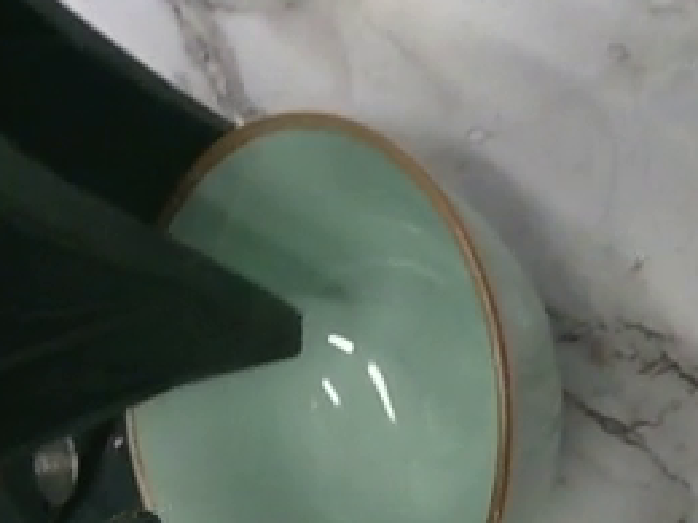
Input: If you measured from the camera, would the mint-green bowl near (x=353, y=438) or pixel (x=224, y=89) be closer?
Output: The mint-green bowl near (x=353, y=438) is in front.
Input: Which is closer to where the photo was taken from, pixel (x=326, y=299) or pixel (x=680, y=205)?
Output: Should be pixel (x=680, y=205).
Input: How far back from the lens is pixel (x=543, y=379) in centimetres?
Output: Pixel (x=543, y=379) sits about 19.7cm away.
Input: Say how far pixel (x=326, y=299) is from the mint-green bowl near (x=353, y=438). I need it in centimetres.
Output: It comes to 3.7cm.
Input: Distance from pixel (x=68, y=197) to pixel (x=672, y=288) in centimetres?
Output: My estimate is 12.5cm.
